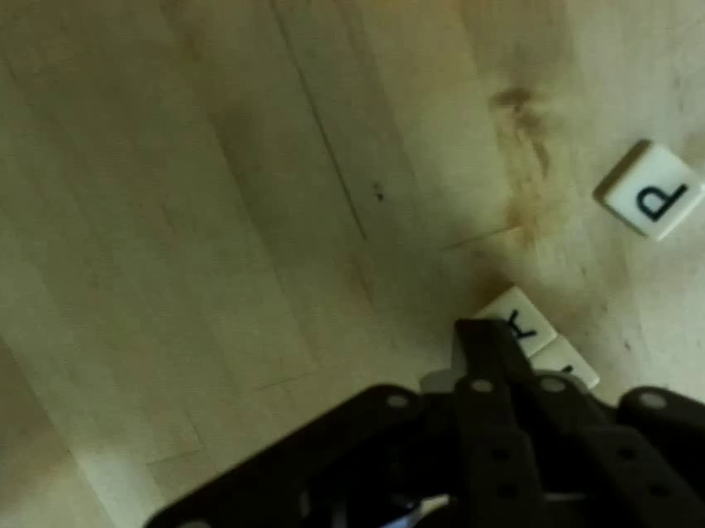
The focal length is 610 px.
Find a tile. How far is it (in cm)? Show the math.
Pixel: (652, 188)
Edge pixels: (621, 163), (684, 218)
Apparent size = sqrt((684 - 621)^2 + (218 - 163)^2) = 84 px
Real size ≈ 2.1 cm
Depth = focal length * real size / apparent size = 610 * 2.1 / 84 = 15.2 cm
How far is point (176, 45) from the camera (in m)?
0.156
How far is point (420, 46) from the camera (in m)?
0.150
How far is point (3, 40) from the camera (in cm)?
16.1
